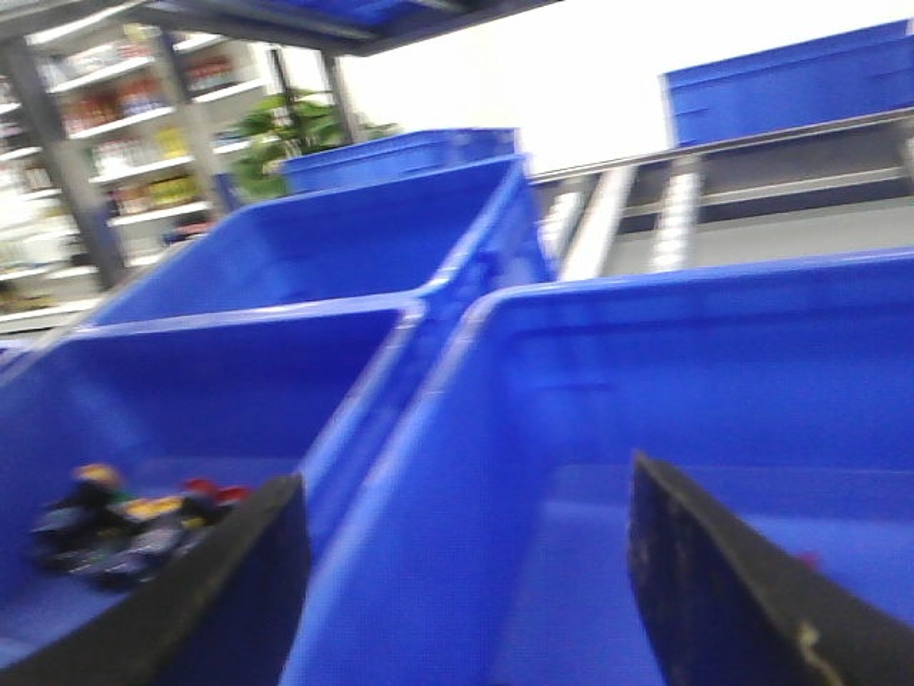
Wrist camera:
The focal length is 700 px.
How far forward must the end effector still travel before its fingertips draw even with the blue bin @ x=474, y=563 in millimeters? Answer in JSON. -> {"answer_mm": 250}
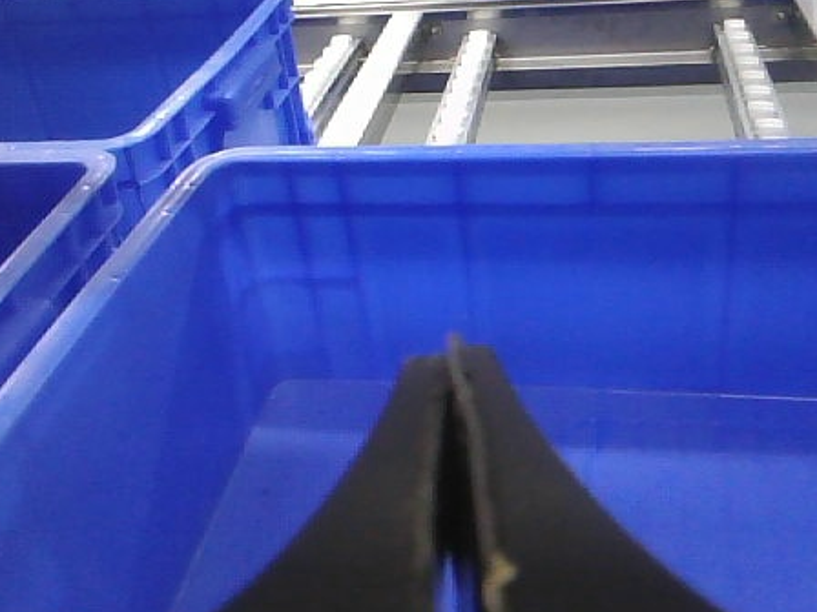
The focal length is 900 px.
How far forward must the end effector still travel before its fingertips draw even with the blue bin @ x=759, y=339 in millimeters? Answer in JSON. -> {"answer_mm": 332}
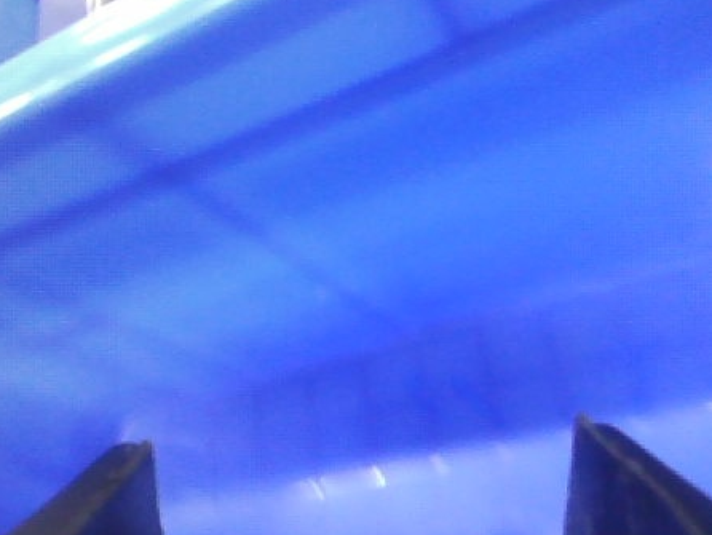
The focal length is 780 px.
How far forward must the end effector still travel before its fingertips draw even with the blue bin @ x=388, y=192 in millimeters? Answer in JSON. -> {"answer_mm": 89}
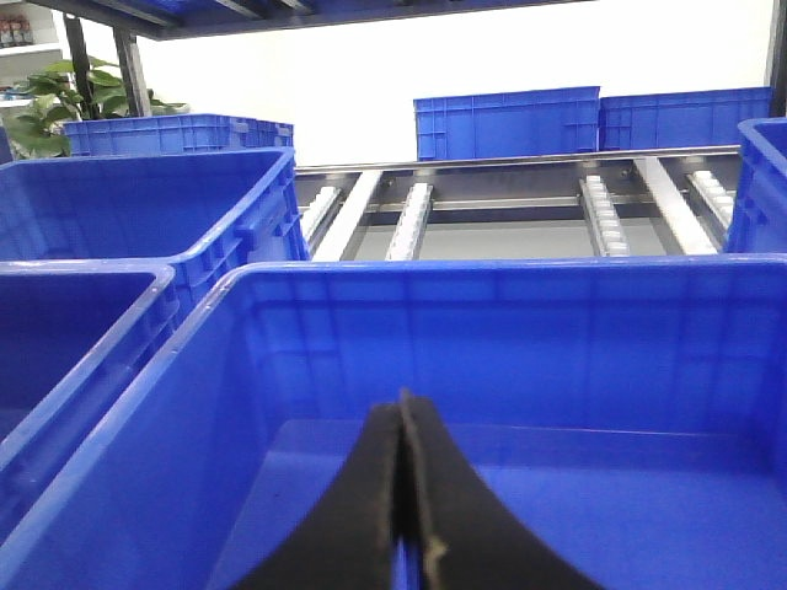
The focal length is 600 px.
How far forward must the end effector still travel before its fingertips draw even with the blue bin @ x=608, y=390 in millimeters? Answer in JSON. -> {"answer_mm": 331}
